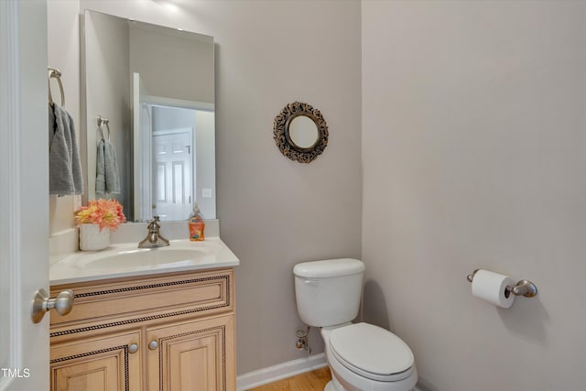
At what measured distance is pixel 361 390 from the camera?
115 centimetres

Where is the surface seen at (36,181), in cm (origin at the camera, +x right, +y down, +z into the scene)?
(-52, -3, 56)

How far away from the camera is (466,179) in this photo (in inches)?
50.9

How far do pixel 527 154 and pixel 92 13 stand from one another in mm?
2018

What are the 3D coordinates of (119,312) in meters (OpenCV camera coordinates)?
(-0.60, 0.41, 0.97)

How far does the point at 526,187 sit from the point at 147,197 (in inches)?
67.4

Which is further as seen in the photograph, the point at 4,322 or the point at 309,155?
the point at 309,155

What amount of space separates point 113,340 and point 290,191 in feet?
3.70

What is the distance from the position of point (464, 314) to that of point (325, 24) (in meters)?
1.87

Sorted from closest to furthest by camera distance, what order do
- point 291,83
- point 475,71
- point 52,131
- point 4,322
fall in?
point 4,322
point 52,131
point 475,71
point 291,83

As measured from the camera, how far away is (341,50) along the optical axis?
6.21ft

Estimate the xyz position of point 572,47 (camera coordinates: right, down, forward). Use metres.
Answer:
(0.95, -0.50, 0.94)

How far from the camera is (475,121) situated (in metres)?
1.25

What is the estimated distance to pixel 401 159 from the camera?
1644 mm

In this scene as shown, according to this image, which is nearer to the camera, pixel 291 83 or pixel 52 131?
pixel 52 131

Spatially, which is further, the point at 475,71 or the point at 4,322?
the point at 475,71

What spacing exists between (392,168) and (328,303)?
0.89m

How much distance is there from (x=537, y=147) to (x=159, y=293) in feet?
4.94

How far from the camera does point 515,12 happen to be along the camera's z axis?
3.59 ft

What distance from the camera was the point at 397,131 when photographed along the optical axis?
167 centimetres

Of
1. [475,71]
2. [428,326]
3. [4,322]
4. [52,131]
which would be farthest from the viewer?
[428,326]

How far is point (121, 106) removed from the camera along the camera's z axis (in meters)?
1.43

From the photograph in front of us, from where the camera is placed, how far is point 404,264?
1628 millimetres
